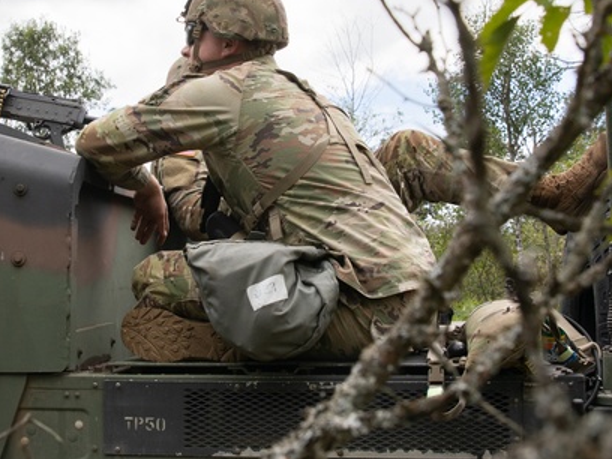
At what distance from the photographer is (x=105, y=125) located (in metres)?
2.95

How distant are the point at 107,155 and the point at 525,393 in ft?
4.37

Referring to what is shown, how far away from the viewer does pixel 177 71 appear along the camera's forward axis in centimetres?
361

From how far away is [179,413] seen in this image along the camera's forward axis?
8.77 feet

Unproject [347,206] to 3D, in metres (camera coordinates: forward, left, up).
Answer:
(3.05, -0.12, 0.07)

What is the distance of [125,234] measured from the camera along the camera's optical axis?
3637 mm

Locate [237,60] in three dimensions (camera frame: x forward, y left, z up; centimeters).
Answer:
(350, 24, 59)

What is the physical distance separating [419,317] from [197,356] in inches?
80.0

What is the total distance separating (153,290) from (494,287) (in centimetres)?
869

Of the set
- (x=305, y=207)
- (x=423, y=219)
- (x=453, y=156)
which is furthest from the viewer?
(x=423, y=219)

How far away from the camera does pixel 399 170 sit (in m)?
3.75

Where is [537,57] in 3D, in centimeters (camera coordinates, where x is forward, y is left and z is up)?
(874, -197, 147)

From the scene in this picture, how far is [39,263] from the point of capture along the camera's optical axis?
2.81m

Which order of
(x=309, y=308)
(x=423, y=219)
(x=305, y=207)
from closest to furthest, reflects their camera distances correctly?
(x=309, y=308) → (x=305, y=207) → (x=423, y=219)

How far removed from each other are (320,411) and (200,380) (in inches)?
65.7

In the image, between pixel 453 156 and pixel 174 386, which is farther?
pixel 174 386

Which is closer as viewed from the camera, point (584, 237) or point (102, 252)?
point (584, 237)

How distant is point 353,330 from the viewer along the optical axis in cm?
289

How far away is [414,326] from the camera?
3.31 ft

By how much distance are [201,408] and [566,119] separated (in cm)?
188

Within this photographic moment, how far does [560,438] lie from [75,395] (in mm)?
2237

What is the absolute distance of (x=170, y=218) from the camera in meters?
3.86

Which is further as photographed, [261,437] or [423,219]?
[423,219]
